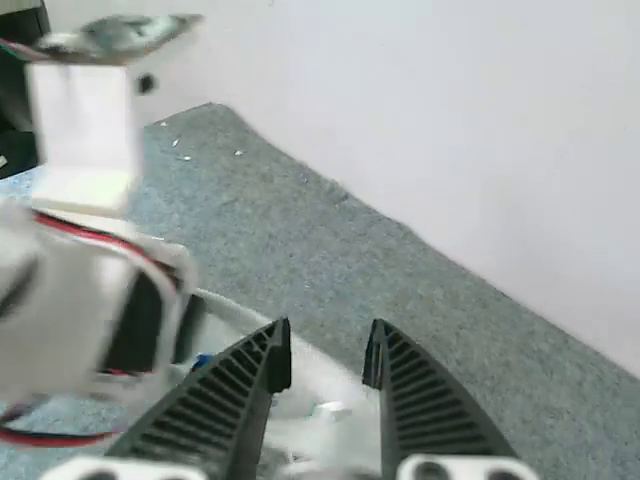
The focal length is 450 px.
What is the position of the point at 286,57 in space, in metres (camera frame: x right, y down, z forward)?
(-0.052, -0.223, 0.552)

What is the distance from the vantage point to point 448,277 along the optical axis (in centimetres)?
48.5

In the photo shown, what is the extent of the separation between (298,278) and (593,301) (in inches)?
11.07

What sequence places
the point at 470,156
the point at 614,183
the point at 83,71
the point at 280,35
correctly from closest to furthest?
the point at 83,71 < the point at 614,183 < the point at 470,156 < the point at 280,35

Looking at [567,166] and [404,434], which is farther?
[567,166]

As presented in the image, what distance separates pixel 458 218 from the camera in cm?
48.3

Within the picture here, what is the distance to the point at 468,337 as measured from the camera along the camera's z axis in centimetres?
43.3

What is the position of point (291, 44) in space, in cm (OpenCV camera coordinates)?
(-4.5, -23.2, 53.6)

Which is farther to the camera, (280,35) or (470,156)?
(280,35)

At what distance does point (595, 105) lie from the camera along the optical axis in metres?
0.34

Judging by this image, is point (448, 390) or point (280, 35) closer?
point (448, 390)

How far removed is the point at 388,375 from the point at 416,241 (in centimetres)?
42.7

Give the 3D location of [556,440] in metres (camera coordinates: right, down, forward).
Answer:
(0.186, 0.164, 0.371)

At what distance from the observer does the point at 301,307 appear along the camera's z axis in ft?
1.44

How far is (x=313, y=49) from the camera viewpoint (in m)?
0.52

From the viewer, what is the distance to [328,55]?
1.654 feet

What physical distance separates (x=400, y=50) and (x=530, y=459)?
1.239 feet

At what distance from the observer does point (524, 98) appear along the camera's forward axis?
1.247ft

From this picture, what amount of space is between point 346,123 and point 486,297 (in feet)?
0.83

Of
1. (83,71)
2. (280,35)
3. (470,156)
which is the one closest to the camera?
(83,71)

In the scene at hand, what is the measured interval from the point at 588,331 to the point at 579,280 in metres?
0.06

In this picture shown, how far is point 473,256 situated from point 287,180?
0.25 metres

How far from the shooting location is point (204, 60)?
0.67 metres
